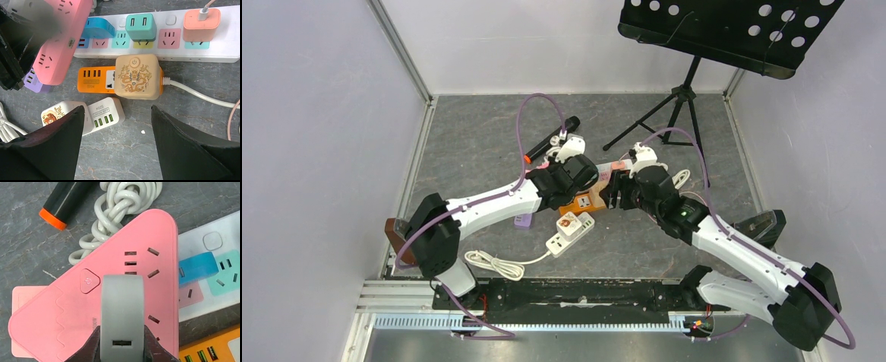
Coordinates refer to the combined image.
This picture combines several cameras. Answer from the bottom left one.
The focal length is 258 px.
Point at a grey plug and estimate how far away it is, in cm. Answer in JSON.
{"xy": [123, 305], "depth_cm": 9.9}
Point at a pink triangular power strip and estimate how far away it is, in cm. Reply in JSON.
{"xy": [60, 316], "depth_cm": 17.0}
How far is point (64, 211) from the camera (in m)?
0.281
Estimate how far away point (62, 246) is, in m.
0.311
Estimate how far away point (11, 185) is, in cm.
33.5
